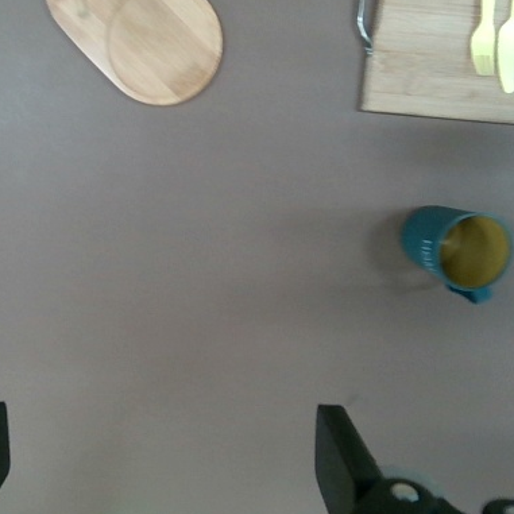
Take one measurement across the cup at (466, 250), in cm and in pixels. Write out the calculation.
Physical size ≈ 11.7 cm
Edges: (408, 219), (504, 270)
Size in the image = sqrt((504 - 408)^2 + (270 - 219)^2) = 109 px
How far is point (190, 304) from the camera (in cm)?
64.2
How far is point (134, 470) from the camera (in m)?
0.68
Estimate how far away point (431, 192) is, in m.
0.63
